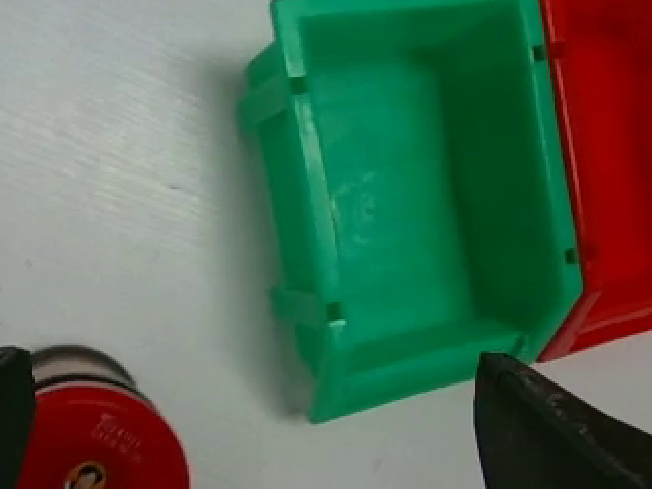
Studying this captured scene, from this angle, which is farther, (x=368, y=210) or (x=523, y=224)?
(x=368, y=210)

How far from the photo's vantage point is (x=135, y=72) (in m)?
0.37

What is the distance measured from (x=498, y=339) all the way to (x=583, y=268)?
5.3 centimetres

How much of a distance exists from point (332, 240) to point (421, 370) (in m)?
0.09

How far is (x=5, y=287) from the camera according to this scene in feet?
1.12

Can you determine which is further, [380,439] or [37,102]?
[380,439]

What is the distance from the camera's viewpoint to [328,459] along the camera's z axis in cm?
39.4

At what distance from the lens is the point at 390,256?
0.41 m

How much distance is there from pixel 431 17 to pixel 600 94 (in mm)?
148

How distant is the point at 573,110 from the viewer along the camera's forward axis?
13.92 inches

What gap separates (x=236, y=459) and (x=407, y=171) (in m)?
0.17

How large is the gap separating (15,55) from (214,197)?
109 mm

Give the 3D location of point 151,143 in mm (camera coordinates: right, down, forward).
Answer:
(-81, -47, 368)

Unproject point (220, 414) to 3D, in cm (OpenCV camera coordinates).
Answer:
(-5.1, 8.1, 37.5)

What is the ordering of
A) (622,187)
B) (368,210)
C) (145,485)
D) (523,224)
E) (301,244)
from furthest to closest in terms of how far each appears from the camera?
(622,187), (368,210), (523,224), (301,244), (145,485)

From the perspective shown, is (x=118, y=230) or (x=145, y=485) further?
(x=118, y=230)

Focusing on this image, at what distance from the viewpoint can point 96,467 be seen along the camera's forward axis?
0.744ft

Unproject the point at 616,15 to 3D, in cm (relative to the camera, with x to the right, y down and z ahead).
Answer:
(14.1, -11.2, 40.1)

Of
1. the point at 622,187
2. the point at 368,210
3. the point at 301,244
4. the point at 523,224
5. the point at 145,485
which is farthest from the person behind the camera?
the point at 622,187

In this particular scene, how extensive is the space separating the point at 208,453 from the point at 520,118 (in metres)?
0.21

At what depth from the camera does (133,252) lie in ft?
1.19

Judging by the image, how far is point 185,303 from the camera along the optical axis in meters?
0.37

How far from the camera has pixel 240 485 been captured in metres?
0.38
